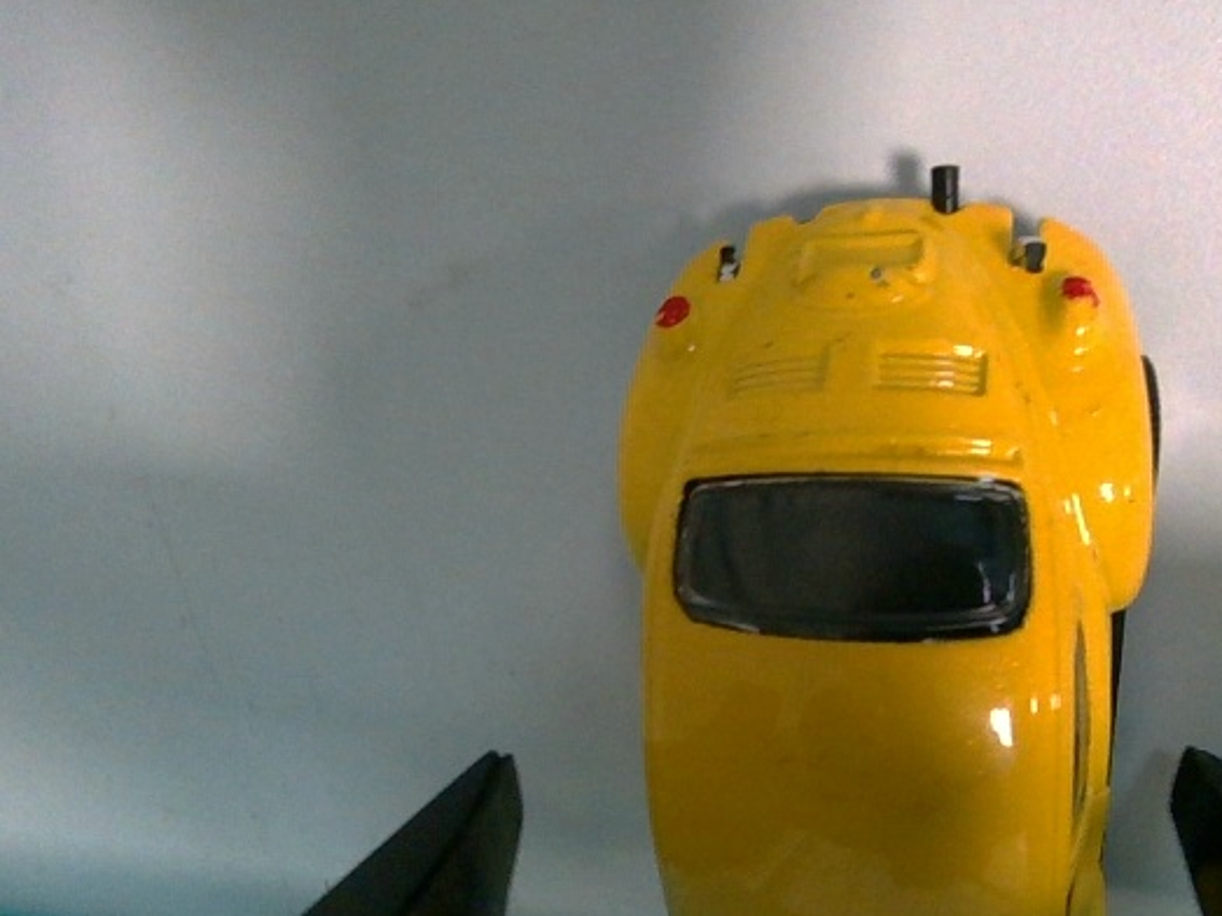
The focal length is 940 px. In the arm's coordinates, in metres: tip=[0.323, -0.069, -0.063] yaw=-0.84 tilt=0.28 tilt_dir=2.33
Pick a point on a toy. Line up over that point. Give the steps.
Toy: pixel (877, 692)
Going straight down, the gripper lands at: (828, 759)
Gap right in the image ≈ 0.006 m
Gap up in the image ≈ 0.028 m
Image right, in the arm's axes = (cos(yaw), sin(yaw)) = (cos(-0.84), sin(-0.84)) = (0.667, -0.745)
Image up, in the arm's axes = (-sin(yaw), cos(yaw)) = (0.745, 0.667)
Move = gap right × image right + gap up × image up = 0.006 × (0.667, -0.745) + 0.028 × (0.745, 0.667) = (0.025, 0.014) m
Goal = tip + move = (0.323, -0.069) + (0.025, 0.014) = (0.348, -0.055) m
Length of the move = √(0.025² + 0.014²) = 0.029 m
Lined up to begin with (within 0.02 m)? 0.029 ≥ 0.02, so no
